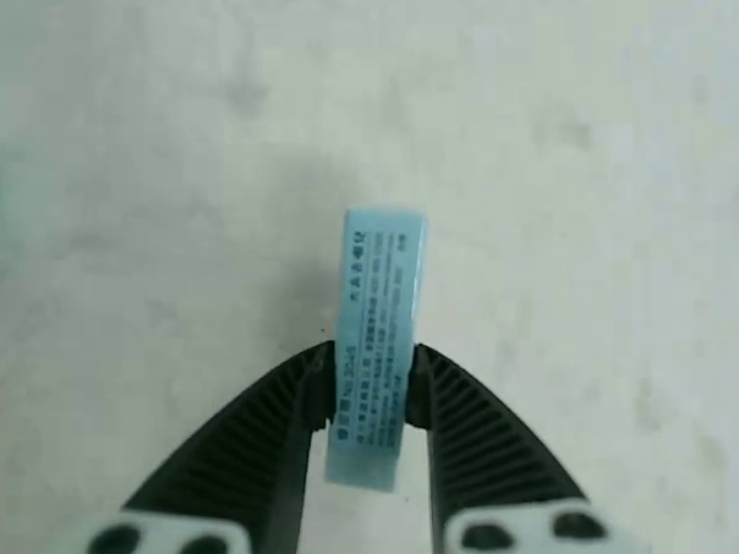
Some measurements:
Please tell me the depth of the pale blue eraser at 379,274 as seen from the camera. 11.9cm.
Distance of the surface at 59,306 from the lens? 14.5cm.
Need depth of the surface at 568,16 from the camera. 13.6cm.
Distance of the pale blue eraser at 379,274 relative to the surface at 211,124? 6.1cm.
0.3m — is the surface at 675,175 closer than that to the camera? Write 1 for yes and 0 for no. 1
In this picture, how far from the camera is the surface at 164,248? 14.3cm.
